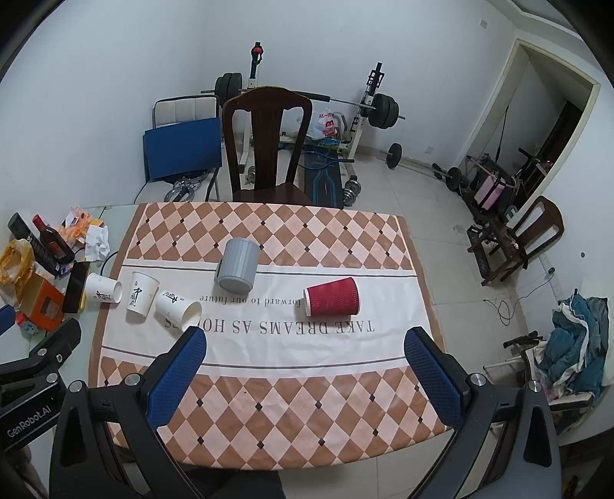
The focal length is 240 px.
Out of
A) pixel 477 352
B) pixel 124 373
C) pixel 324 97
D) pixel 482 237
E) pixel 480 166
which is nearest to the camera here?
pixel 124 373

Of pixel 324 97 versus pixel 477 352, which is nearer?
pixel 477 352

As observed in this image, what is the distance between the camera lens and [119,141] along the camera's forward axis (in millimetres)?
727

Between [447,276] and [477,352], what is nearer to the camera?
[477,352]

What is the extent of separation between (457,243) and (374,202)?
89.9 centimetres

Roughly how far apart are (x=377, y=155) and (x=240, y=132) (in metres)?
1.539

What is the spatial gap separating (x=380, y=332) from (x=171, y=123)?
1.443 meters

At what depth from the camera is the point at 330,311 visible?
48.8 centimetres

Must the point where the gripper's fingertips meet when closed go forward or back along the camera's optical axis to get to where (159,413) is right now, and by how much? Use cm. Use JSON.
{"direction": "back", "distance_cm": 6.8}

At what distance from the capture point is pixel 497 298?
1605 millimetres

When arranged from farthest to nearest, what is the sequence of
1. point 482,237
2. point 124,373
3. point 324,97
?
point 482,237 > point 324,97 > point 124,373

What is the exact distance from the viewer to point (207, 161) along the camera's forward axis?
1.153 metres

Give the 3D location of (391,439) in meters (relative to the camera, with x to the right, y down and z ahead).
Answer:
(0.189, 0.393, 0.382)

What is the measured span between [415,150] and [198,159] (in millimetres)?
2364

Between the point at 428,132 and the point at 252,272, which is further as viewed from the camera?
the point at 428,132

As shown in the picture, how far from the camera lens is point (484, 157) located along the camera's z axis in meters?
2.124

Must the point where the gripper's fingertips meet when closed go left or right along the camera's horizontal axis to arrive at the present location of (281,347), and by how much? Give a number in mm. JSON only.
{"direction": "left", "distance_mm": 51}

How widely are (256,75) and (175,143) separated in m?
1.016

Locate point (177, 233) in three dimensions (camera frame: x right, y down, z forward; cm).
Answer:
(-35.6, -7.3, 58.4)

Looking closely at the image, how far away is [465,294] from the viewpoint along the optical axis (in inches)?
61.44

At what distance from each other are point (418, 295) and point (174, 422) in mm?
681

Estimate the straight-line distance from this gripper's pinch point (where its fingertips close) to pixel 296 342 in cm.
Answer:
38.4

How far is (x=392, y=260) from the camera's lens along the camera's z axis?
657 millimetres

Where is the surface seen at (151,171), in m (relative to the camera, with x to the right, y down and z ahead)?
(-0.869, -0.499, 1.052)

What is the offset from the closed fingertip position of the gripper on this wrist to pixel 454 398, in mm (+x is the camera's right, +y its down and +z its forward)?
(54, 15, -65)

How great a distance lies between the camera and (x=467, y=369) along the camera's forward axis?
1.209 m

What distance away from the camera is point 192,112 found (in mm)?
1016
